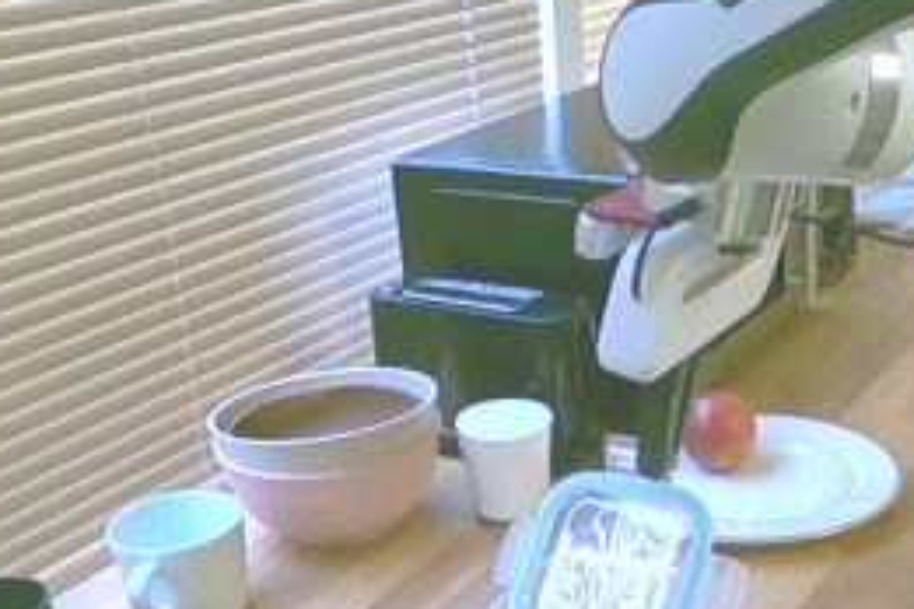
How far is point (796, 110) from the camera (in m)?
0.65
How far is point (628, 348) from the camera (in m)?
0.77
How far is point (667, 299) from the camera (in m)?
0.76
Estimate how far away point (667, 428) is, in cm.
87.7
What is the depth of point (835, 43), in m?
0.56
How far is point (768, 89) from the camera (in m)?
0.61
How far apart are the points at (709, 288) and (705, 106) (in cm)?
20.7
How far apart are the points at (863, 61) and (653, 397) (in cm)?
26.8
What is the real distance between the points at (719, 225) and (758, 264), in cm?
10.6
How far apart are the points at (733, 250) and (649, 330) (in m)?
0.09
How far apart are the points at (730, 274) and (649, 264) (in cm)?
11.0
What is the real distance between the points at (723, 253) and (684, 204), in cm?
4.2
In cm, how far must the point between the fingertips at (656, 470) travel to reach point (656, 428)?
3.8
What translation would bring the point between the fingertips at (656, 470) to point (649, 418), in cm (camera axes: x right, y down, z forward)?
-0.6, -3.3, -2.9
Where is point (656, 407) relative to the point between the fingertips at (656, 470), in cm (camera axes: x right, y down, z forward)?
-0.2, -3.9, -3.6
